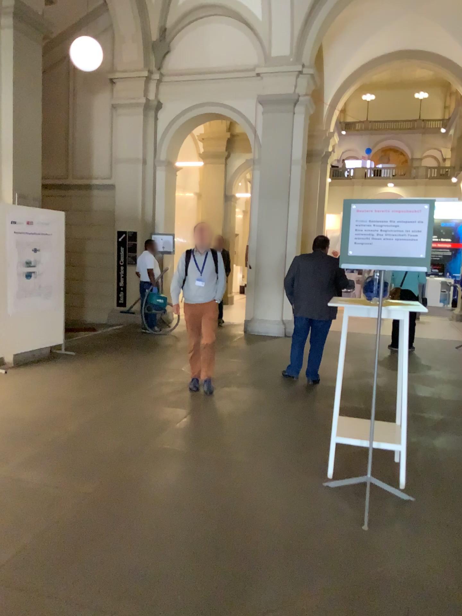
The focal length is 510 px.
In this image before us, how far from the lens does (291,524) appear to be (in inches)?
110

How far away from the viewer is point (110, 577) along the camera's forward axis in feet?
7.47

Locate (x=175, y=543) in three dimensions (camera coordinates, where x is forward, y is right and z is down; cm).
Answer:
(255, -28, 119)

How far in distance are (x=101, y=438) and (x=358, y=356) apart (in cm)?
204

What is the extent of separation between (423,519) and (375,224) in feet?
5.60

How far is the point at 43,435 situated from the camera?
3918 mm

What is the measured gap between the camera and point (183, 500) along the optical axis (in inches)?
118

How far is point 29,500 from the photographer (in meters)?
2.93

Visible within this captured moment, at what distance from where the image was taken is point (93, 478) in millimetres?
3225

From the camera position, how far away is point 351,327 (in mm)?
3238

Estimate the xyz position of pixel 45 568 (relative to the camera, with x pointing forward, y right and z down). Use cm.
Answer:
(233, -85, 120)

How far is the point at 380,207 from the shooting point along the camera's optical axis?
2904 millimetres

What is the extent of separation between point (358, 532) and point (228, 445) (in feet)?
4.44

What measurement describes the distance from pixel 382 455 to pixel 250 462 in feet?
3.23

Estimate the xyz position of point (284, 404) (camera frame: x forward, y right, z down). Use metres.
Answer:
(4.95, 0.50, 0.95)

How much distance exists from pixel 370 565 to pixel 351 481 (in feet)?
2.87

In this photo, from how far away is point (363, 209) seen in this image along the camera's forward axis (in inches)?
116

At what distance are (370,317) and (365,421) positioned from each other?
0.96 m
